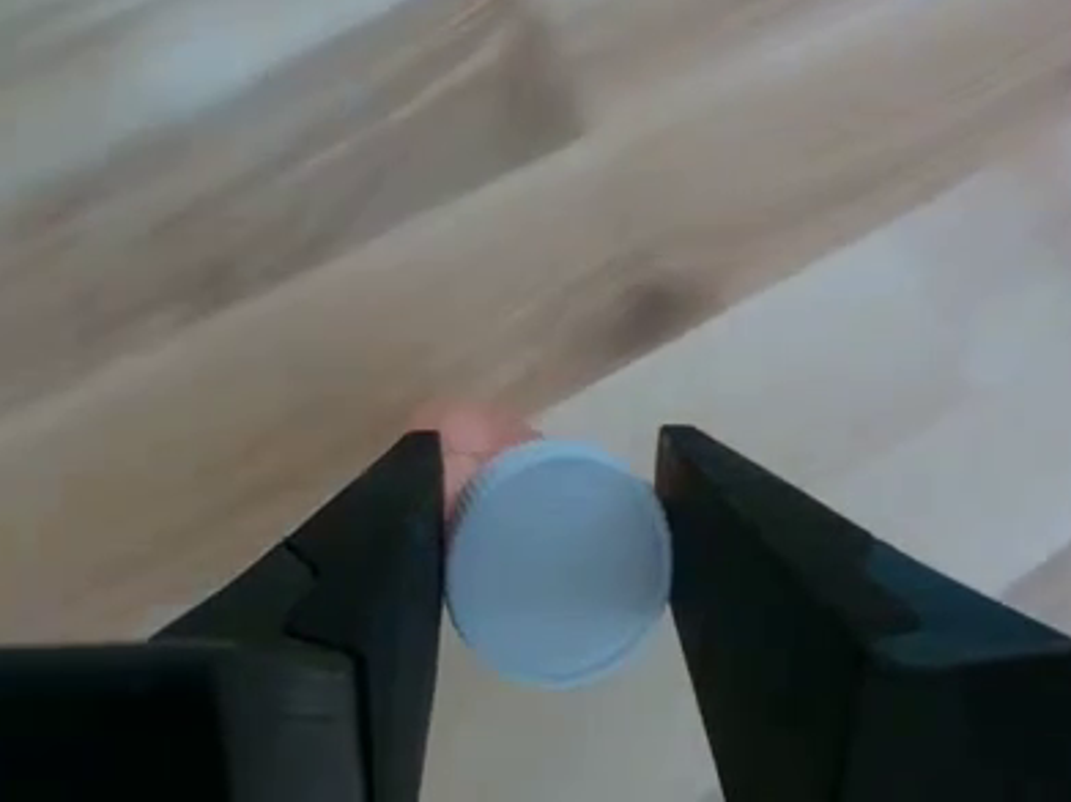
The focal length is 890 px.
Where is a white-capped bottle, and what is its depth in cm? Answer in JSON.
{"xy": [554, 562], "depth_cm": 9.5}
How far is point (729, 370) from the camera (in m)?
0.181
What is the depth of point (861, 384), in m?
0.188
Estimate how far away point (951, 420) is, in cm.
19.4
